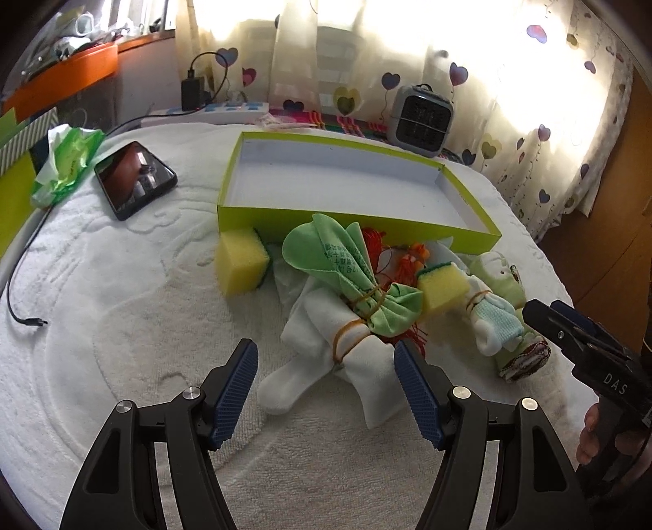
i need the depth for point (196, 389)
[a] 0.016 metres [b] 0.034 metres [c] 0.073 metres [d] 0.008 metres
c
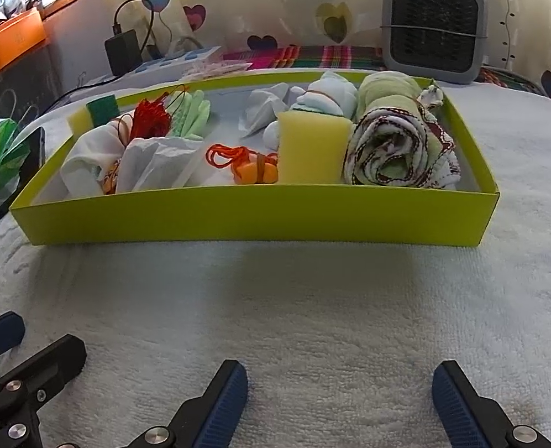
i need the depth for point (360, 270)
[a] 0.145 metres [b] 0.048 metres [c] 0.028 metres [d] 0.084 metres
a
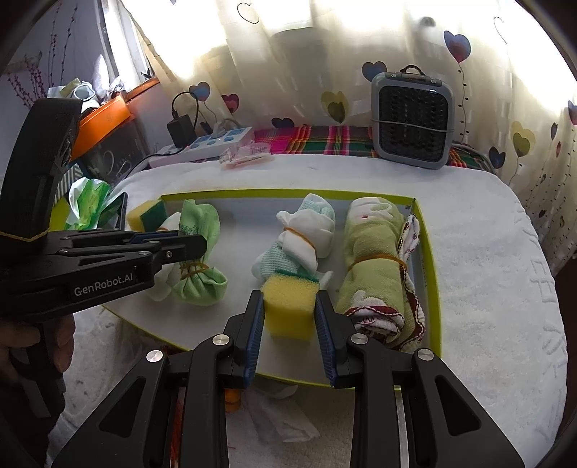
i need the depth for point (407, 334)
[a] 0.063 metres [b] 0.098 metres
b
